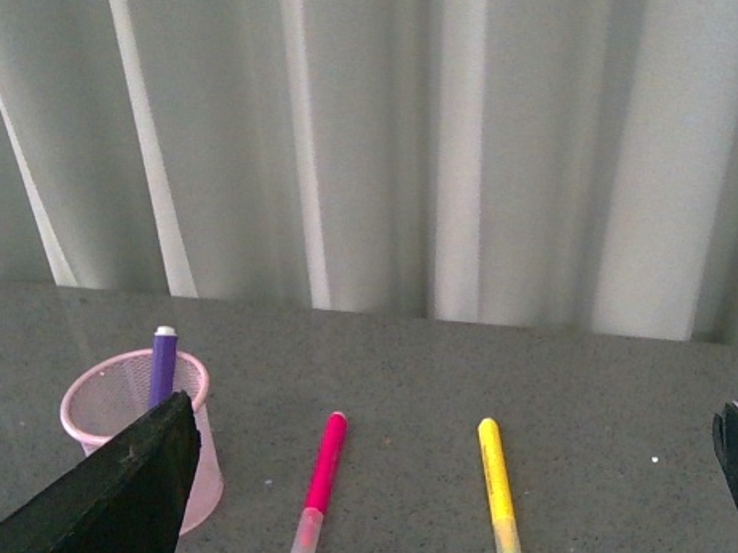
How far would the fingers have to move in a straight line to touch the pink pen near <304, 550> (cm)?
36.0
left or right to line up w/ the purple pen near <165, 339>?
left
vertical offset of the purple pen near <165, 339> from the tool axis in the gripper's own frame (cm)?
down: 18.6
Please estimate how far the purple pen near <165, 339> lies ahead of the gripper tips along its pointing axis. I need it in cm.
27.4
